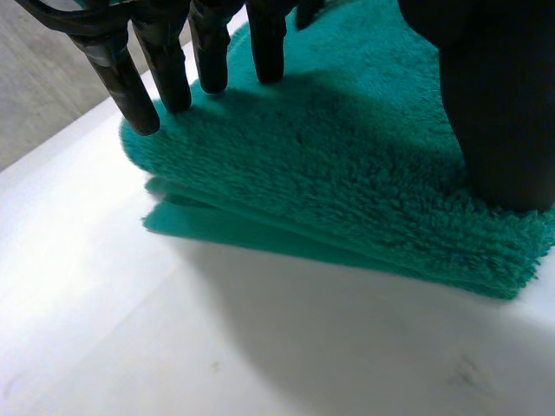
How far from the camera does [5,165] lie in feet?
1.78

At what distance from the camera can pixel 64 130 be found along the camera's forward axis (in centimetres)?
55.5

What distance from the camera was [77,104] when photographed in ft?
1.90

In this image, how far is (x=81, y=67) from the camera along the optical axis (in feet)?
1.87

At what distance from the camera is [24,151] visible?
553 millimetres

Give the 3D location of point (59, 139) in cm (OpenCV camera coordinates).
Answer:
(-33.2, -10.9, 51.2)

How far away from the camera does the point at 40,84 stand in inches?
21.33

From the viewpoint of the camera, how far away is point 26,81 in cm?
53.0

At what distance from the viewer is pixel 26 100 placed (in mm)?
537

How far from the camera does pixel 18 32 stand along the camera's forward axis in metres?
0.51
